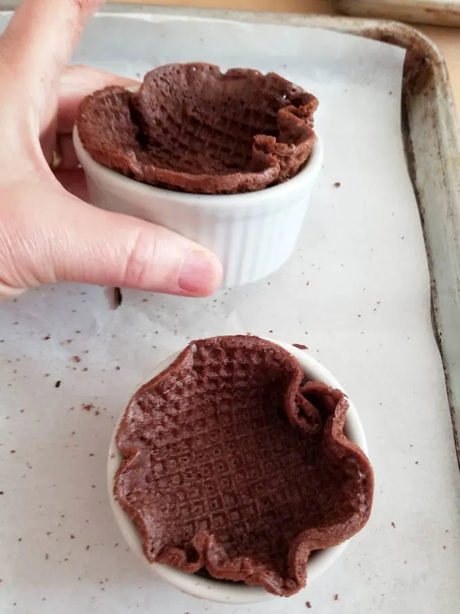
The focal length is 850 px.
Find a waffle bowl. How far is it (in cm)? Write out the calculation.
Pixel: (283, 489)
Opposite edges: (132, 548), (364, 449)
Apparent size = sqrt((364 - 132)^2 + (548 - 449)^2) = 252 px
Real size ≈ 8.4 cm
Distance from the camera = focal length * real size / apparent size = 850 * 8.4 / 252 = 28.3 cm
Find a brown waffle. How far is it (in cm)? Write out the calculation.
Pixel: (240, 466)
Opposite edges: (141, 388), (337, 543)
Apparent size = sqrt((337 - 141)^2 + (543 - 388)^2) = 250 px
Real size ≈ 8.9 cm
Distance from the camera = focal length * real size / apparent size = 850 * 8.9 / 250 = 30.3 cm
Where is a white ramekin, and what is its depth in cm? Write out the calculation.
Pixel: (216, 585)
Opposite edges: (164, 579), (342, 388)
Apparent size = sqrt((342 - 164)^2 + (579 - 388)^2) = 261 px
Real size ≈ 8.6 cm
Distance from the camera = focal length * real size / apparent size = 850 * 8.6 / 261 = 28.0 cm
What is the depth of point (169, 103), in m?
0.359
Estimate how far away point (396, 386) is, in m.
0.365
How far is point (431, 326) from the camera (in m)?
0.381
